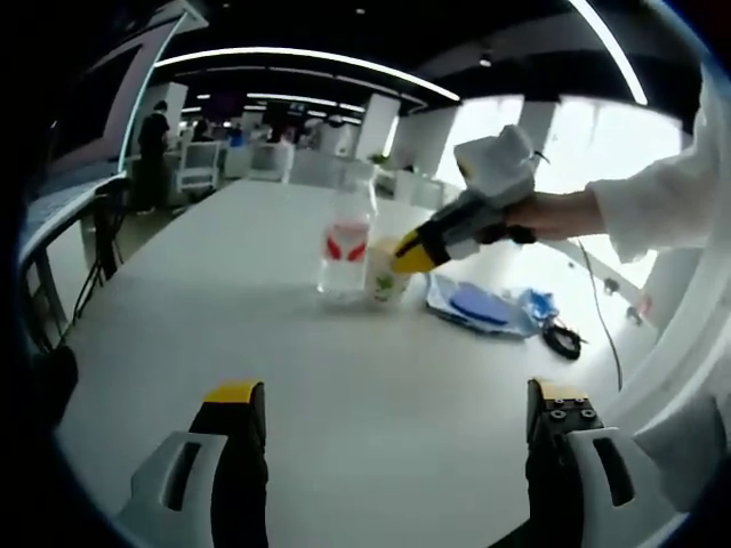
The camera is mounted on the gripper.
Need depth of the white table at column 343, row 388 from the camera. In centimeters, please.
19.8
Where along the depth axis is point column 541, row 204, counting from the camera, in centimeters?
20.8
Which has the larger depth value, point column 274, row 443 or the pale paper cup at column 386, row 272?
pale paper cup at column 386, row 272
For point column 422, row 185 and point column 501, row 276, whose distance to the camera is larger?
point column 422, row 185
For this image, determine the depth of point column 580, row 266. In centimeters, please.
144.8
Ranking point column 347, row 196 and point column 311, row 155 by distance from the camera, which comes out farther?
point column 311, row 155
